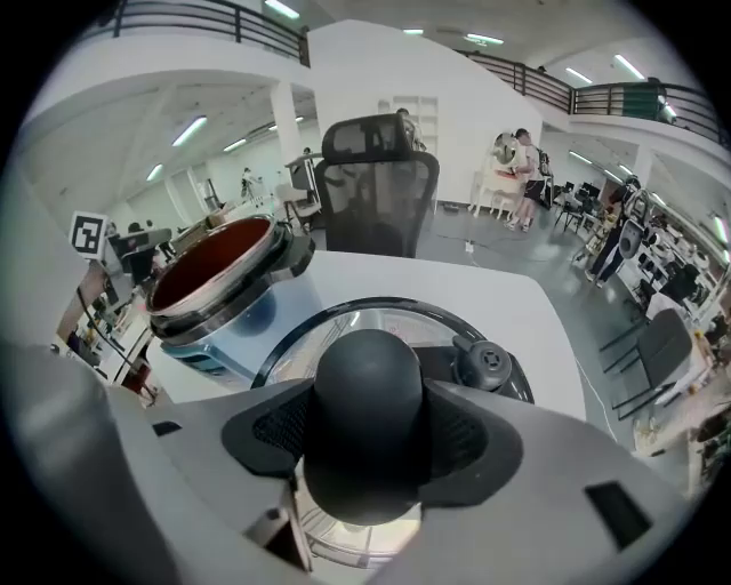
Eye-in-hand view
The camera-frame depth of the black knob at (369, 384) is 8.7 centimeters.
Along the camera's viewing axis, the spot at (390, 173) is 54.4 centimeters out.
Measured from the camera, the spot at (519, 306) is 31.4 centimeters away.
